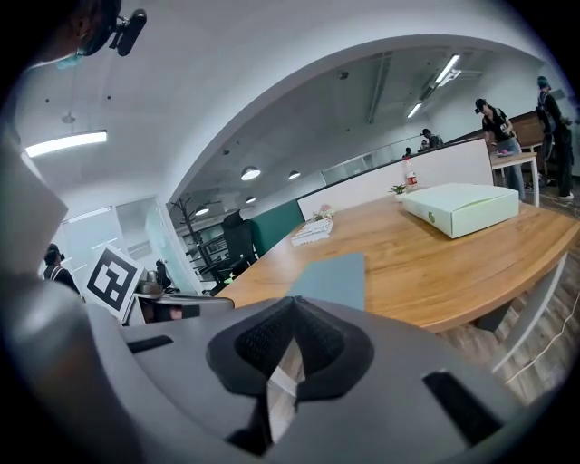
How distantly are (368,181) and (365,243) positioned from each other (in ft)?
2.450

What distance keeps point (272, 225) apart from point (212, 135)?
1390mm

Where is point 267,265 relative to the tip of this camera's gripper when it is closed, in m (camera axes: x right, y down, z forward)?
(-0.091, 0.084, 0.410)

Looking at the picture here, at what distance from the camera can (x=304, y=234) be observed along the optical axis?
61.4 centimetres

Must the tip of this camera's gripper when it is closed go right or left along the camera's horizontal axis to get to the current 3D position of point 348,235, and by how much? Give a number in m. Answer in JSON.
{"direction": "right", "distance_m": 0.210}

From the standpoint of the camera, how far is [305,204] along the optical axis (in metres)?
1.137

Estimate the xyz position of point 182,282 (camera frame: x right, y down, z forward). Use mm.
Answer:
(-2613, 1244, 2611)

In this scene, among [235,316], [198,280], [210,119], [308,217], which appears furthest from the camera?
[198,280]

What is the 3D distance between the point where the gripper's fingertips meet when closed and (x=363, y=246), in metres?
0.322

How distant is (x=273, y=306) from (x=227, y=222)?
5.487 ft

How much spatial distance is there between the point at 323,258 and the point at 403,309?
25.8 centimetres

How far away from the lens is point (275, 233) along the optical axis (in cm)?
140.0

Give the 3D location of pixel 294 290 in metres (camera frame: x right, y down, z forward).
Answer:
(0.002, 0.129, 0.277)

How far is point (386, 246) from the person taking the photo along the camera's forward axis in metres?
0.296

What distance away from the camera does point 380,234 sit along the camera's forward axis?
0.377 m

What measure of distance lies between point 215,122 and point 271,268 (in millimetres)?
1910

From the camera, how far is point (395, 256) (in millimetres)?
247

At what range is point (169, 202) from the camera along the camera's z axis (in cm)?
233.5

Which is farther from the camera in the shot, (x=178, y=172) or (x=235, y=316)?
(x=178, y=172)

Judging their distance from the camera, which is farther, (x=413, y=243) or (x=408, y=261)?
(x=413, y=243)

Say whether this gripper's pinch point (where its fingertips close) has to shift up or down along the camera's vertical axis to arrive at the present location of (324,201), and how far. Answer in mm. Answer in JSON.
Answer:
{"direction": "up", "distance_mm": 278}

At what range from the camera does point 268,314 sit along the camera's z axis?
0.257 feet

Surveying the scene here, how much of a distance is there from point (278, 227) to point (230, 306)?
1218mm

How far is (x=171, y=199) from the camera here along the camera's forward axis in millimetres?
2275

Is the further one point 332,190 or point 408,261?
point 332,190

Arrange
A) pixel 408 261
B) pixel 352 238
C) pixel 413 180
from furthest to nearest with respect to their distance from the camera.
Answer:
1. pixel 413 180
2. pixel 352 238
3. pixel 408 261

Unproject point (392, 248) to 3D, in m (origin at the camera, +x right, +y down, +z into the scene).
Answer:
(0.231, 0.044, 0.276)
